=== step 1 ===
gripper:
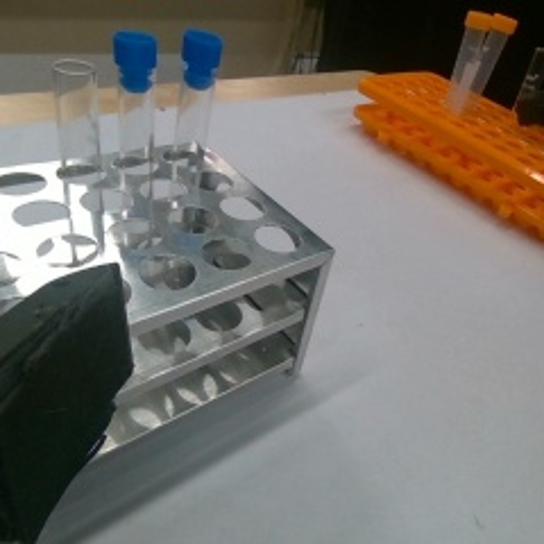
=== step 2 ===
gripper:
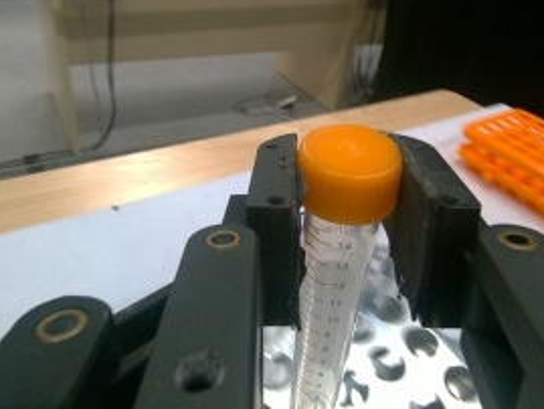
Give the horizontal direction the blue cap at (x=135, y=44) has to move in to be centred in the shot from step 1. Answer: right
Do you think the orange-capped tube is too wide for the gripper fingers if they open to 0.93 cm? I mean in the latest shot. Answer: Yes.
